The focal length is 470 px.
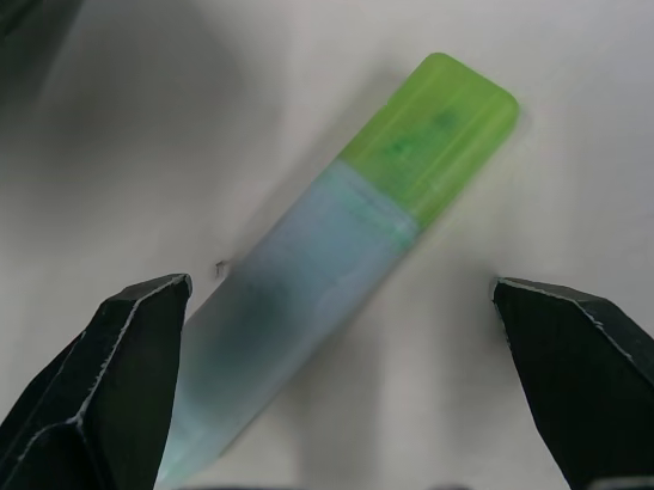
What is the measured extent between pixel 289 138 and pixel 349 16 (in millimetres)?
40

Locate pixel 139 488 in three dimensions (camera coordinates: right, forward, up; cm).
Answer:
(-2.8, 6.8, -3.6)

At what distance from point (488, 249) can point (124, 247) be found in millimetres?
94

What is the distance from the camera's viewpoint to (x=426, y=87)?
10.7 centimetres

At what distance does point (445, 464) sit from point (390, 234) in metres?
0.051

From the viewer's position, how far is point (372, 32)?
0.428 feet

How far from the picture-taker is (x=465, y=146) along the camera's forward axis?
105 millimetres

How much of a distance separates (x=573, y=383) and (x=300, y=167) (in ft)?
0.259

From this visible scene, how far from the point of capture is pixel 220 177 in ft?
0.417

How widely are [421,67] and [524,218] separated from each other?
43 millimetres

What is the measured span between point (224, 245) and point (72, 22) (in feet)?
0.325

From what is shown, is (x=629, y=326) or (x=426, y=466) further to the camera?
(x=426, y=466)

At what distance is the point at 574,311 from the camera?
0.077m

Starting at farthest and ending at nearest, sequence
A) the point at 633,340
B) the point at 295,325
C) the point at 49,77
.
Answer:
the point at 49,77, the point at 295,325, the point at 633,340

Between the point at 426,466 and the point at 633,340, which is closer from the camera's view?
the point at 633,340

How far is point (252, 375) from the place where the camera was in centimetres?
9.5

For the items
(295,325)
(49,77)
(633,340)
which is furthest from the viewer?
(49,77)

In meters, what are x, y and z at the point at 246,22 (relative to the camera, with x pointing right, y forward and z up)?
(-0.024, 0.139, 0.067)

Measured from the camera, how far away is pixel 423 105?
107mm

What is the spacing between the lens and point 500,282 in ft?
0.337

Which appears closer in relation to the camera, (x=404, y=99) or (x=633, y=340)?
(x=633, y=340)

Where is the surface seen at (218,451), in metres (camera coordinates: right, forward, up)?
(-0.024, 0.104, -0.046)

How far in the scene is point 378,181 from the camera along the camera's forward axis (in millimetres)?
104
